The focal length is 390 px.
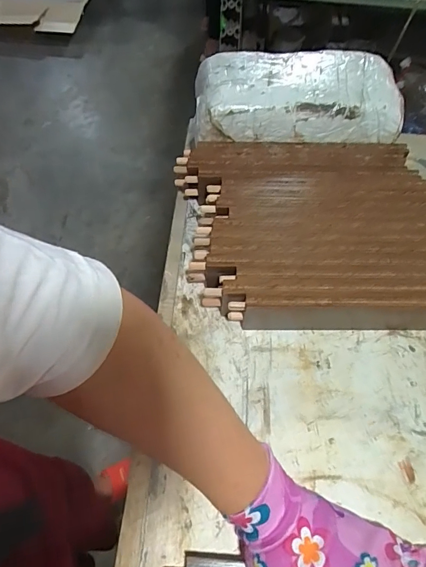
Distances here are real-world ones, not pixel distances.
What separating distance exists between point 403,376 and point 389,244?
0.434 feet

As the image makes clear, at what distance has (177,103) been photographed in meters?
1.92

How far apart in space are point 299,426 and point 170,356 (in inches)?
7.20

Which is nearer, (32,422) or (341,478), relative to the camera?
(341,478)

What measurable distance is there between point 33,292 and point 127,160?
71.00 inches

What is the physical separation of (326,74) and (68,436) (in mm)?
1206

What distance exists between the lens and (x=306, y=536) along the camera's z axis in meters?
0.27

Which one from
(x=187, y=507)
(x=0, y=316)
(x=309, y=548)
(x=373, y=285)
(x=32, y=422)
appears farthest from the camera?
(x=32, y=422)

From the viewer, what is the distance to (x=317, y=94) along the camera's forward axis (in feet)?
1.43

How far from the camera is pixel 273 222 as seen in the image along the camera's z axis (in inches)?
15.90

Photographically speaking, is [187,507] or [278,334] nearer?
[187,507]

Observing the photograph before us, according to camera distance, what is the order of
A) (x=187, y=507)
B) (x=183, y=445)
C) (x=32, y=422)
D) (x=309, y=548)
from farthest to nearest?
1. (x=32, y=422)
2. (x=187, y=507)
3. (x=309, y=548)
4. (x=183, y=445)

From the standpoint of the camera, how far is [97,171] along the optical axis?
186.8 centimetres

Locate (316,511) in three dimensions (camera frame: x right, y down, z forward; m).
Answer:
(0.076, 0.168, 0.283)

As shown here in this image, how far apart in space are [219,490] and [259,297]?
0.17 meters

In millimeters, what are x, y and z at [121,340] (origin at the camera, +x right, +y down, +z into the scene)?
(-49, 30, 206)

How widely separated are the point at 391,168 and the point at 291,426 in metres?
0.32

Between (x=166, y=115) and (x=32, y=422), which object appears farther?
(x=166, y=115)

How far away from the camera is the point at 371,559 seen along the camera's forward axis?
26.4cm

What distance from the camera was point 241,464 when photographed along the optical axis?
0.25 m

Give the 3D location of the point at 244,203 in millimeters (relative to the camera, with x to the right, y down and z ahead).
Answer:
(34, -87, 418)

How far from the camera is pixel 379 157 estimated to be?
0.46 metres

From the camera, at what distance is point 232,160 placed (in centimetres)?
44.9
